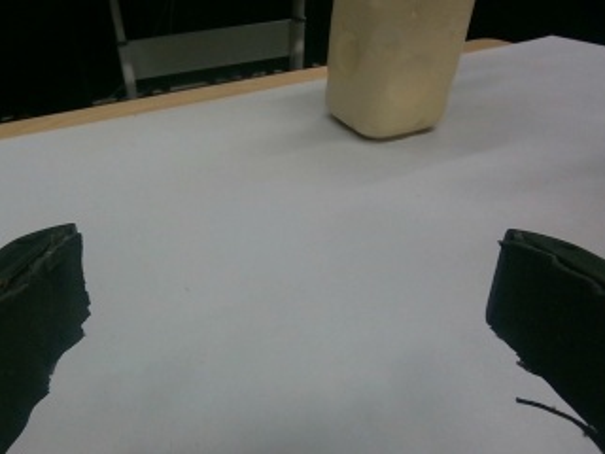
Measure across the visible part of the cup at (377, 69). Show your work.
True size ≈ 9.9 cm
Edges: (328, 69), (456, 69)
Size in pixels = 456 − 328 = 128 px
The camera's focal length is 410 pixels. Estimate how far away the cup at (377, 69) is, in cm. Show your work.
Depth = focal length × true size / size in pixels = 410 × 9.9 / 128 = 31.7 cm
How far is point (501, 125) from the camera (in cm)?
35.7
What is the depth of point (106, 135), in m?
0.37
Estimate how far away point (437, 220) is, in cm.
25.3
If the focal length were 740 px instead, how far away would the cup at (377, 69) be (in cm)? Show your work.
Depth = focal length × true size / size in pixels = 740 × 9.9 / 128 = 57.2 cm
